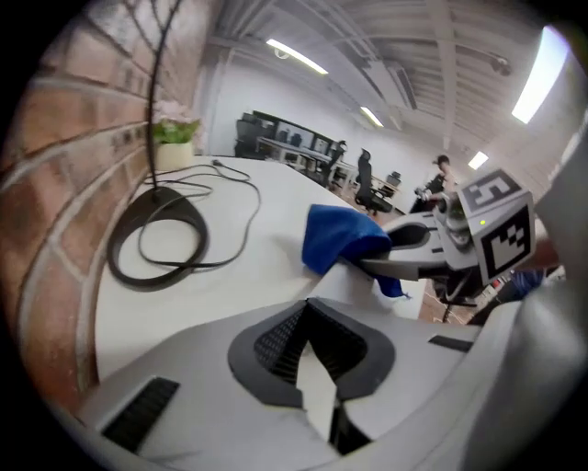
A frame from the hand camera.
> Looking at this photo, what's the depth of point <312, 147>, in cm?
417 centimeters
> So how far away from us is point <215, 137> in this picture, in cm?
247 centimeters
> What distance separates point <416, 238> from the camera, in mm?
155 millimeters
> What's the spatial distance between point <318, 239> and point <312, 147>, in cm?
483 centimeters
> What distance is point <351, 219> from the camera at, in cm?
15 centimeters
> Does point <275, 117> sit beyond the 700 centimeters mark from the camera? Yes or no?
no
